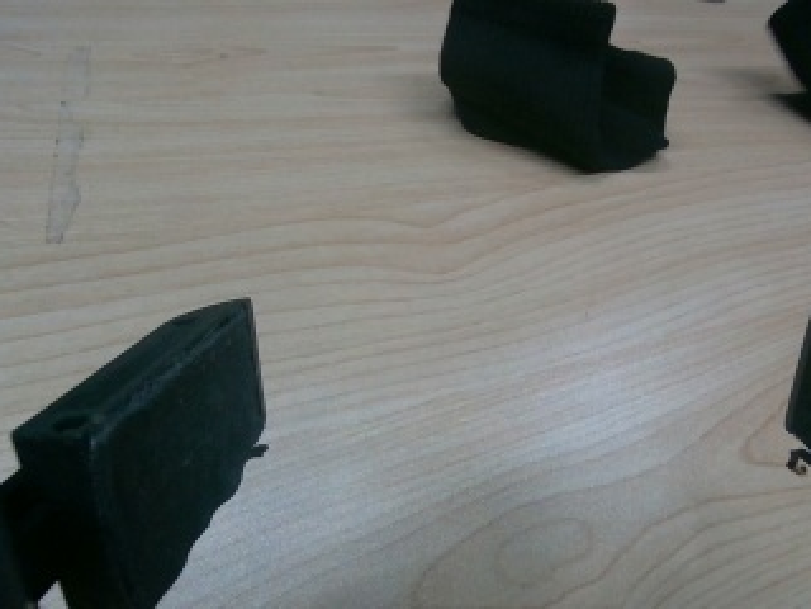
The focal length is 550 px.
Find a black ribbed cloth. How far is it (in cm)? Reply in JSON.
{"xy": [558, 95], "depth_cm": 23.4}
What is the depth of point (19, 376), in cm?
14.0
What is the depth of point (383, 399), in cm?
15.1
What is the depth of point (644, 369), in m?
0.171
